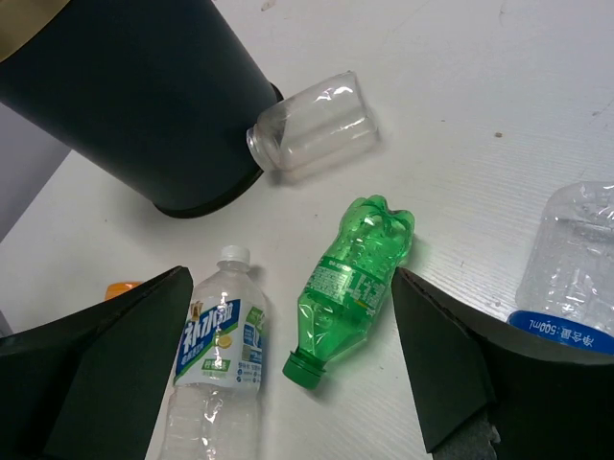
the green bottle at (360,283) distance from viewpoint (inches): 11.1
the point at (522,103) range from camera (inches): 13.5
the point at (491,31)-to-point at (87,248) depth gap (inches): 6.2
